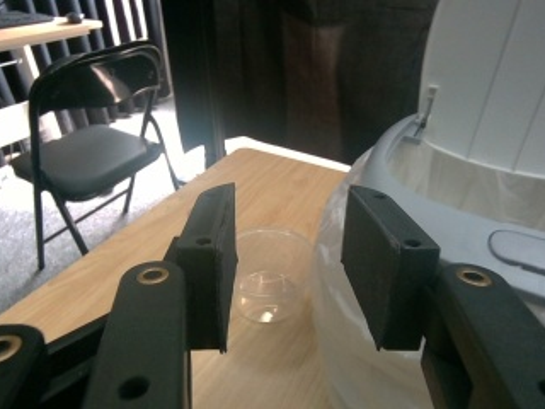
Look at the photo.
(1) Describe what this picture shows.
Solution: A black two-fingered gripper is held over a table with a clear plastic cup and an open, lined bin, with a black chair in the background.
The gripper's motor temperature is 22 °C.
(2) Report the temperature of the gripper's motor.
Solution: 22 °C
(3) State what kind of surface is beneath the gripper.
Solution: It is a light wood-grain tabletop.
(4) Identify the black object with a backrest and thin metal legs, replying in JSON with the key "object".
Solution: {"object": "folding chair"}
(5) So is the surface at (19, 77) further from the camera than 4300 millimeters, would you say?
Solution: No
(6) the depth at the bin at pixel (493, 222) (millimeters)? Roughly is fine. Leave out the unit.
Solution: 186
